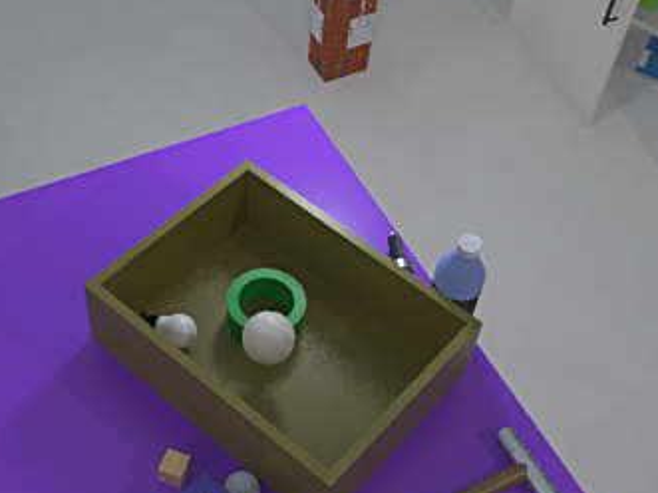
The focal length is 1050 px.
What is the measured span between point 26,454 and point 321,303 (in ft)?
1.43

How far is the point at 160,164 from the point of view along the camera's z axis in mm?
1598

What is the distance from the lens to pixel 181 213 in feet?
4.55

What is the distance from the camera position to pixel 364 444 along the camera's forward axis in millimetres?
1200

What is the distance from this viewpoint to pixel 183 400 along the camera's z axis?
130.5cm

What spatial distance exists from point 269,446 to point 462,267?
32.8cm

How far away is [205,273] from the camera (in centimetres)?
147.4

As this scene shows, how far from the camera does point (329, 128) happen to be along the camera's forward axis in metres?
2.53

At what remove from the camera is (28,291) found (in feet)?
4.70

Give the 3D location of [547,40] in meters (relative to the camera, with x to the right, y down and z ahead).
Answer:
(0.553, -0.521, 2.671)

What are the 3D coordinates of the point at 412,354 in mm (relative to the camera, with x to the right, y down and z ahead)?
(112, 146, 1422)

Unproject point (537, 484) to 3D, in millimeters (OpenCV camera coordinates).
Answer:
(255, 291, 1296)

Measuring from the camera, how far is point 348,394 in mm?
1374

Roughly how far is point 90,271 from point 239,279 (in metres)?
0.22

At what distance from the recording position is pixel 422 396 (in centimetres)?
128.1
